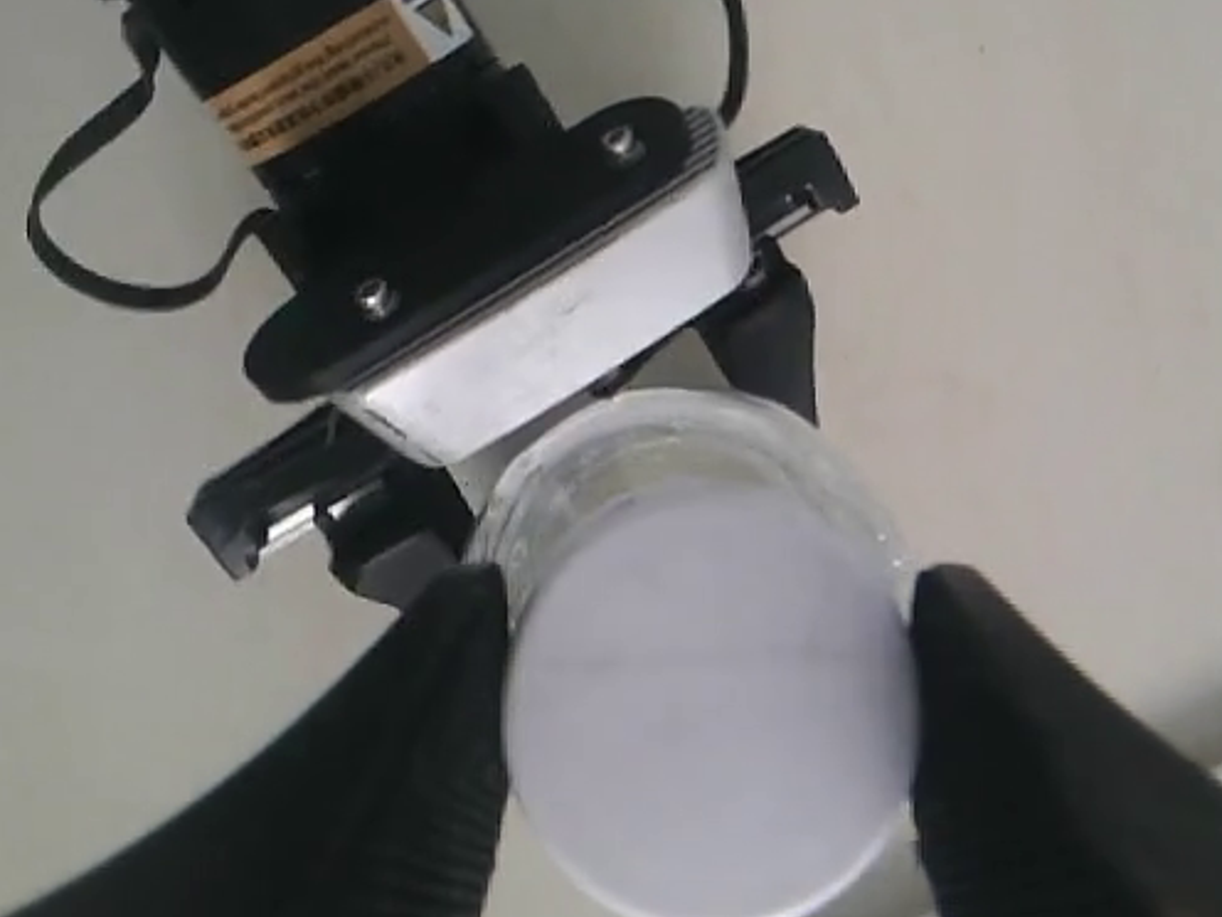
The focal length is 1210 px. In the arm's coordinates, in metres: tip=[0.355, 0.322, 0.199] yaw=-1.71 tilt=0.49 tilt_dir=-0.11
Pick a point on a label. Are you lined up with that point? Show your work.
Label: pixel (415, 28)
Going straight down, the gripper lands at: (699, 543)
Gap right in the picture ≈ -0.058 m
Gap up in the picture ≈ 0.106 m
Picture right, in the arm's axes = (cos(yaw), sin(yaw)) = (cos(-1.71), sin(-1.71)) = (-0.139, -0.990)
Picture up, in the arm's axes = (-sin(yaw), cos(yaw)) = (0.990, -0.139)
Move = gap right · picture right + gap up · picture up = -0.058 · (-0.139, -0.990) + 0.106 · (0.990, -0.139) = (0.113, 0.043) m
New position = tip + move = (0.355, 0.322) + (0.113, 0.043) = (0.468, 0.365) m
Length of the move = √(0.113² + 0.043²) = 0.121 m
Lined up (within 0.02 m)? 0.121 ≥ 0.02, so no
